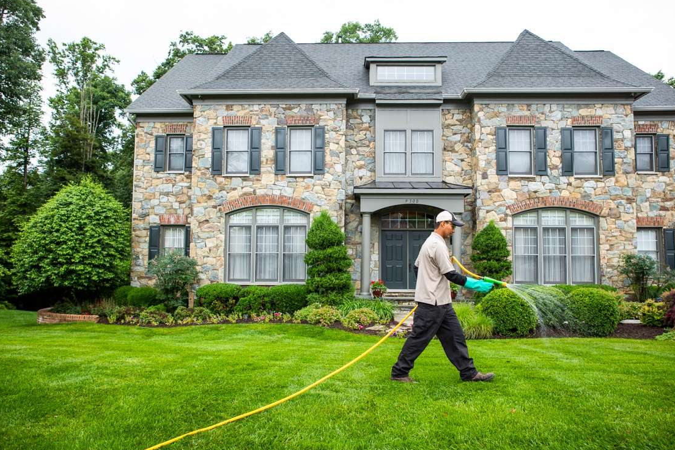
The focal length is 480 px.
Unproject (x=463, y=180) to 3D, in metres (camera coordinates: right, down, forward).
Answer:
(3.84, -1.37, 14.41)

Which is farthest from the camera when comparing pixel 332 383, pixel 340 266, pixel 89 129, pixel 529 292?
pixel 89 129

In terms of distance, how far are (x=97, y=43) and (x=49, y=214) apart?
68.3 feet

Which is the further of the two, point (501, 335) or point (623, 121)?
point (623, 121)

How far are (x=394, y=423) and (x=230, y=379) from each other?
2264mm

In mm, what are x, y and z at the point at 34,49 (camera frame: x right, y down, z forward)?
(-14180, -8207, 22446)

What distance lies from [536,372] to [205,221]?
34.6 feet

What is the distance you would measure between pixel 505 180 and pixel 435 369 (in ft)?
30.0

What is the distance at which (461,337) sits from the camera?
215 inches

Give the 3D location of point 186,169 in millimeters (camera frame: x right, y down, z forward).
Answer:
(-4851, -1798, 15352)

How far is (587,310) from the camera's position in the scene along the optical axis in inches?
375

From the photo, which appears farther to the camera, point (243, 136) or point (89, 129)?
point (89, 129)

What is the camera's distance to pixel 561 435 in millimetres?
3694

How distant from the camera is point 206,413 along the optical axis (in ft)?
14.3

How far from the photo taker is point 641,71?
639 inches

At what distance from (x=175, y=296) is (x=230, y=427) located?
398 inches

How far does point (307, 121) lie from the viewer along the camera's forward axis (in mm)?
14094

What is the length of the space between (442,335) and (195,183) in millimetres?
10471

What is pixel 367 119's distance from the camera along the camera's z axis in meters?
14.7

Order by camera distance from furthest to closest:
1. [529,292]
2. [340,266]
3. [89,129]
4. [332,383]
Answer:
[89,129], [340,266], [529,292], [332,383]

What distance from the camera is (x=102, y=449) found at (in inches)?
142

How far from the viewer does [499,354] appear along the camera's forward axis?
727cm

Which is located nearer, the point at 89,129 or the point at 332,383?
the point at 332,383
